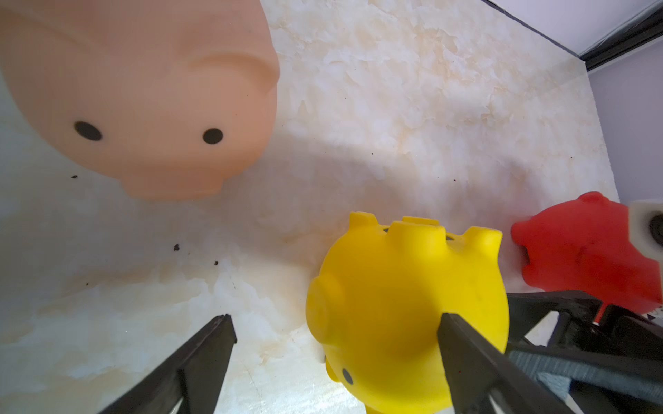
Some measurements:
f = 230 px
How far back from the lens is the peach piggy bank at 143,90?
About 8 cm.
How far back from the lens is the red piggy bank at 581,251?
About 23 cm.
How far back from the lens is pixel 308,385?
About 17 cm.
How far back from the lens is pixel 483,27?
About 35 cm.
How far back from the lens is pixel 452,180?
About 26 cm.
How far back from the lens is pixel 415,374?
About 10 cm.
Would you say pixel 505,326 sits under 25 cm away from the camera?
Yes.
